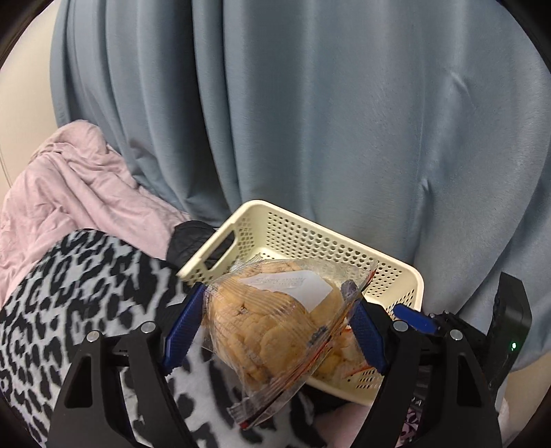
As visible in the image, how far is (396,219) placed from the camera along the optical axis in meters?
0.268

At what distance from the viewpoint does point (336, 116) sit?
23.7cm

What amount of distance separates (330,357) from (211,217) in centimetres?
34.3

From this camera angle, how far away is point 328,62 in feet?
0.647

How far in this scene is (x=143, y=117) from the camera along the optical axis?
34.9 centimetres

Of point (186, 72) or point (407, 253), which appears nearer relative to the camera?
point (186, 72)

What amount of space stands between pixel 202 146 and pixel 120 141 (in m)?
0.350

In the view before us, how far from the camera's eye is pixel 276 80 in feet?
0.750

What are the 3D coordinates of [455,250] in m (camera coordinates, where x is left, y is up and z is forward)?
(-0.216, -0.027, 0.184)

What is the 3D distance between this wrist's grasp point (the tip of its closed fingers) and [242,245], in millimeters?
215

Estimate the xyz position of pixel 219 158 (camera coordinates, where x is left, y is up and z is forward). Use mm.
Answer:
(89, 112, 322)

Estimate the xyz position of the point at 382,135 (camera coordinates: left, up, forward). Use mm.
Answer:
(-120, 102, 200)

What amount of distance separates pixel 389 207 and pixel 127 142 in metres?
0.570

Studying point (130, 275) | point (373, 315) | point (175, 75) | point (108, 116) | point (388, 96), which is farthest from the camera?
point (108, 116)

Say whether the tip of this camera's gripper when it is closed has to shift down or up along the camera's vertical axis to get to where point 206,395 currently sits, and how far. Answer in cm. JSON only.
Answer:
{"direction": "down", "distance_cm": 9.5}

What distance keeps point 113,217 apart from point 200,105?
380 millimetres

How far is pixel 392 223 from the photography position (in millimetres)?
275

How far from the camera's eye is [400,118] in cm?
17.3

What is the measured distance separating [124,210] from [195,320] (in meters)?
0.523

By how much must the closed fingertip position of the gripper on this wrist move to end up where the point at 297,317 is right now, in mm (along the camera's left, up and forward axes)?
(-9, -2, -49)

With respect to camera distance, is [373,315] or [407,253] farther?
[407,253]

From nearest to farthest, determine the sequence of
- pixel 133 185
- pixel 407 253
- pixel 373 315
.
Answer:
pixel 373 315
pixel 407 253
pixel 133 185

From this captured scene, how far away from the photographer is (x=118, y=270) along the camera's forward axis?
7.18 inches

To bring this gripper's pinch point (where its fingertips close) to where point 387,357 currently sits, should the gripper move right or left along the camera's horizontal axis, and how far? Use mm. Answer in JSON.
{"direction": "right", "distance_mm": 40}

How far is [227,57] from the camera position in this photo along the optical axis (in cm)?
19.5

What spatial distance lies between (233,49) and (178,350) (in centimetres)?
28.6

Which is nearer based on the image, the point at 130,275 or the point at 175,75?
the point at 130,275
